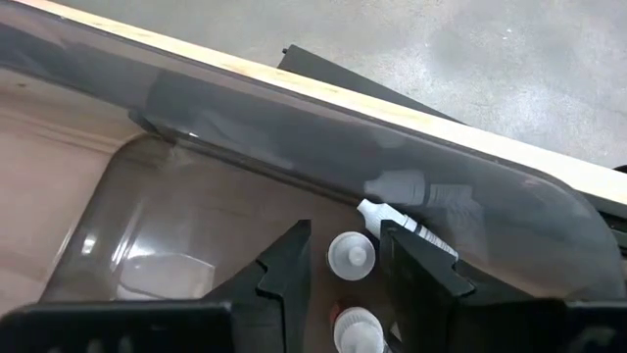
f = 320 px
- Looking at this frame, how far are the fingertips from the white-capped small bottle at (351, 255)? Round it.
- 1 centimeter
